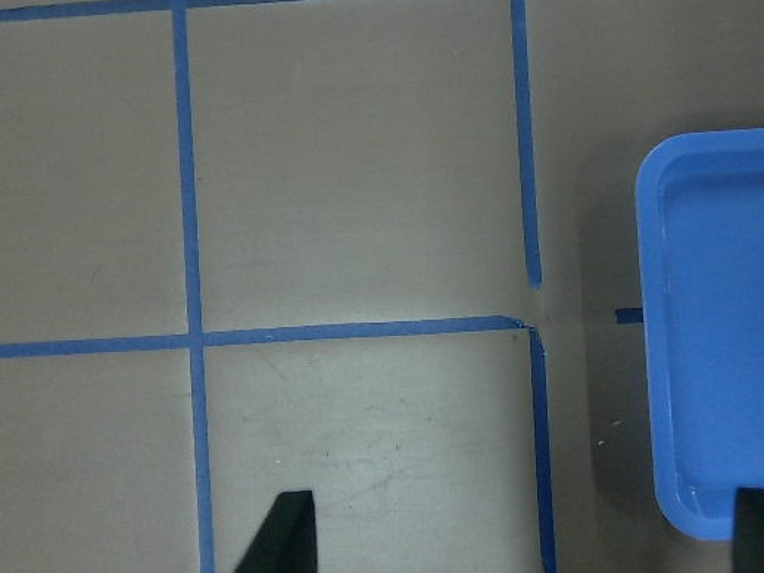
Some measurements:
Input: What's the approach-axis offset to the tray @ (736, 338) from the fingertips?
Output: About 31.2 cm, forward only.
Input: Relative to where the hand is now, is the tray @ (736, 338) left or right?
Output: My answer: right.
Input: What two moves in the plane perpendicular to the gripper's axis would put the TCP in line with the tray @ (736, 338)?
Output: It's 16.7 cm right and 3.8 cm down.
